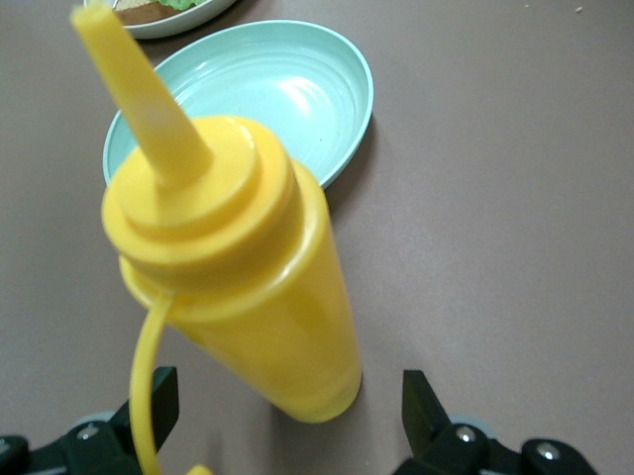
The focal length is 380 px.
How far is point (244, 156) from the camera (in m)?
0.080
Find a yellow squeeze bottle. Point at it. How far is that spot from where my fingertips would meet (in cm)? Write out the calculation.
Where the fingertips would meet: pixel (294, 378), depth ≈ 16.4 cm
Yellow squeeze bottle: pixel (216, 222), depth ≈ 7.5 cm
Forward = object depth − fingertip depth = 7.5 − 16.4 = -8.9 cm
Right of the fingertips ≈ -0.9 cm
Down from the fingertips ≈ -6.3 cm
Total distance = √(forward² + right² + down²) = √((-8.9)² + (-0.9)² + (-6.3)²) = 10.9 cm
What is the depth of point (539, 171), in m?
0.228
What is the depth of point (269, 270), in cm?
8.5
